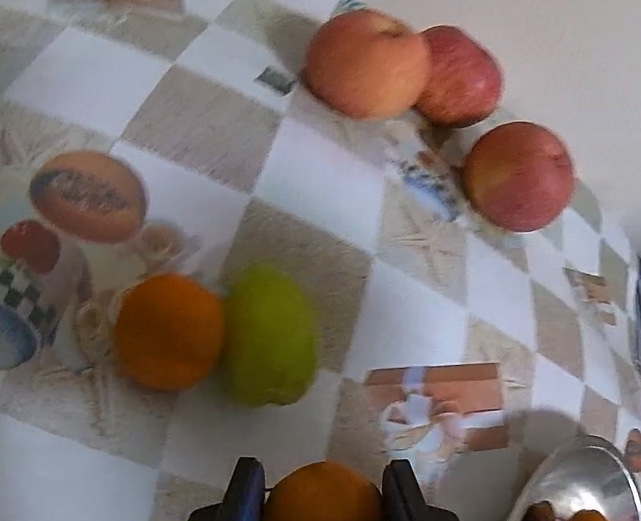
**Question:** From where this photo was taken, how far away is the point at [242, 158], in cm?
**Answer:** 20.8 centimetres.

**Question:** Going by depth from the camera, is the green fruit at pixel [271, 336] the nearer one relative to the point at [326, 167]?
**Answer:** Yes.

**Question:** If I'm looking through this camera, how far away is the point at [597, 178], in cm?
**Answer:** 42.6 centimetres.

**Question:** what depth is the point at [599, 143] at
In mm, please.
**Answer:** 393 millimetres.

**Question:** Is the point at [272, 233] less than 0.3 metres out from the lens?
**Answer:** Yes.

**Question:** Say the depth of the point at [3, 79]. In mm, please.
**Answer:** 164 millimetres.

